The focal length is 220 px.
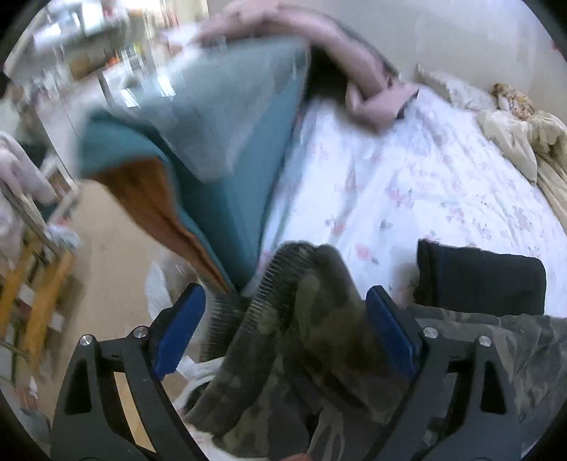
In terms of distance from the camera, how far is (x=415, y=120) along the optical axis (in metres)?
0.52

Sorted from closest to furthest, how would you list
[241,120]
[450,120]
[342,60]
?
[241,120]
[342,60]
[450,120]

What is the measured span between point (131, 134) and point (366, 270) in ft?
0.80

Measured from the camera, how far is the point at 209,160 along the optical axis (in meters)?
0.13

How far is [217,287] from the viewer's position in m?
0.20

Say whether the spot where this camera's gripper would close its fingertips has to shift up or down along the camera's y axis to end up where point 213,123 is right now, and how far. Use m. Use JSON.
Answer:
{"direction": "up", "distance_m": 0.099}

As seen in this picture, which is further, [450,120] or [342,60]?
[450,120]

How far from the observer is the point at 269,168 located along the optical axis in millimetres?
264

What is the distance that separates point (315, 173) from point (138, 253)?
912 mm

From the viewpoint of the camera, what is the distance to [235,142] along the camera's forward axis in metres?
0.15

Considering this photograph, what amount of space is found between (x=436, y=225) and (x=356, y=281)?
163mm

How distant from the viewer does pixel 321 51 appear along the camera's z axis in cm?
41.4

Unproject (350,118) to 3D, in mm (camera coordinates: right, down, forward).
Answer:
(161, -269, 471)

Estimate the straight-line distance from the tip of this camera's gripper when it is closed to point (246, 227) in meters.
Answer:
0.08

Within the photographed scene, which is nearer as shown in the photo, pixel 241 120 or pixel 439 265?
pixel 241 120

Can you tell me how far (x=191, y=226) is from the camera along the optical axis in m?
0.14

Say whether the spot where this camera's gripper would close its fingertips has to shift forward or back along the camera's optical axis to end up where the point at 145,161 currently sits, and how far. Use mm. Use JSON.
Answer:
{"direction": "back", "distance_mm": 37}

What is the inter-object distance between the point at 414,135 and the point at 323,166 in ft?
1.09

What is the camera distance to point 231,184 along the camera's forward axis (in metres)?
0.16

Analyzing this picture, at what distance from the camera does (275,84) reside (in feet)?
0.76

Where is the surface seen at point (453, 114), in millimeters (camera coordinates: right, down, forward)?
(681, -460, 592)

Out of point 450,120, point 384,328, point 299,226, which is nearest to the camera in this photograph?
point 384,328

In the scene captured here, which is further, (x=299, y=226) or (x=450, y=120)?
(x=450, y=120)

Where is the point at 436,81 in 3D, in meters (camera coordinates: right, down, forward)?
(0.736, -0.714, 0.685)

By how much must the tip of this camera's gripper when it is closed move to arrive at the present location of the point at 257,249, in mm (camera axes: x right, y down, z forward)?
(-28, -12, 95)

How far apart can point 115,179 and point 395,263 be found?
27.5cm

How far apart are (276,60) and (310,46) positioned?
30.4 centimetres
